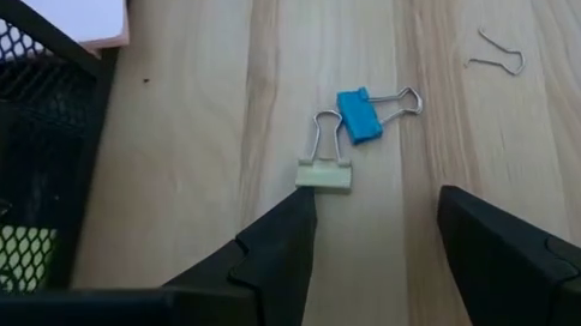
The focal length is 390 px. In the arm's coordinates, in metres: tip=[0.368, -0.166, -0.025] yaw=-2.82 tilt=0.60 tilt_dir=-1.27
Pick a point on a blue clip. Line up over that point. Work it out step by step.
Blue clip: at (359, 113)
Spot straight below the gripper: (371, 201)
Gap right in the picture ~ -0.003 m
Gap up in the picture ~ 0.025 m
Picture right, in the arm's axes = (cos(yaw), sin(yaw)) = (cos(-2.82), sin(-2.82)) = (-0.949, -0.316)
Picture up, in the arm's axes = (-sin(yaw), cos(yaw)) = (0.316, -0.949)
Move = gap right * picture right + gap up * picture up = -0.003 * (-0.949, -0.316) + 0.025 * (0.316, -0.949) = (0.011, -0.023) m
Target = tip + move = (0.368, -0.166) + (0.011, -0.023) = (0.379, -0.189) m
Length of the move = sqrt(0.011**2 + (-0.023)**2) = 0.025 m
Lined up before the move (within 0.02 m)? 0.025 >= 0.02, so no
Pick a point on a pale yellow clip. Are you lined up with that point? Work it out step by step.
Pale yellow clip: at (324, 176)
Spot straight below the gripper: (371, 201)
Gap right in the picture ~ -0.014 m
Gap up in the picture ~ 0.007 m
Picture right, in the arm's axes = (cos(yaw), sin(yaw)) = (cos(-2.82), sin(-2.82)) = (-0.949, -0.316)
Picture up, in the arm's axes = (-sin(yaw), cos(yaw)) = (0.316, -0.949)
Move = gap right * picture right + gap up * picture up = -0.014 * (-0.949, -0.316) + 0.007 * (0.316, -0.949) = (0.015, -0.002) m
Target = tip + move = (0.368, -0.166) + (0.015, -0.002) = (0.383, -0.168) m
Length of the move = sqrt(0.015**2 + (-0.002)**2) = 0.015 m
Lined up (within 0.02 m)? 0.015 < 0.02, so yes
